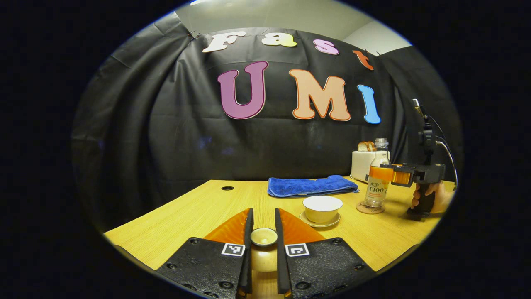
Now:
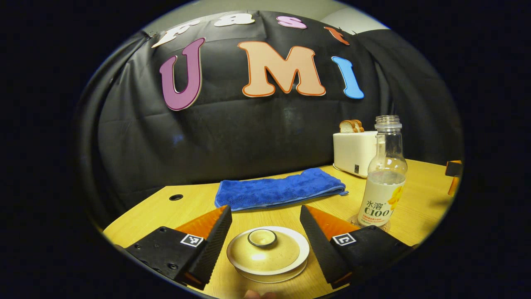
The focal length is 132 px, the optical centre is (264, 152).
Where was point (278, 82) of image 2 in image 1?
[317, 108]
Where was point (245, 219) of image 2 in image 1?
[293, 202]
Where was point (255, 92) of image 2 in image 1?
[301, 115]
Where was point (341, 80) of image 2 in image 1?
[363, 107]
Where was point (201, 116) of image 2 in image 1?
[257, 127]
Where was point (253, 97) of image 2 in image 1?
[299, 119]
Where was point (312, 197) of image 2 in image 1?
[336, 190]
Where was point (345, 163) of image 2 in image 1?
[359, 173]
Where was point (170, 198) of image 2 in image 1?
[222, 188]
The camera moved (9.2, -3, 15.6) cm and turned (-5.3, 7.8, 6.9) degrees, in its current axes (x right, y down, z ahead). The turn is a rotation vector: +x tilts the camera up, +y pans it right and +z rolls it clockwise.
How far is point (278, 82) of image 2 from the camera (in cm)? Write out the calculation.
Match in image 1: (317, 108)
Lens distortion: too large to triangulate
Estimated depth ≈ 40.6 cm
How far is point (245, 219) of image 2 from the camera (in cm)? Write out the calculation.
Match in image 1: (293, 202)
Lens distortion: too large to triangulate
Estimated depth ≈ 24.0 cm
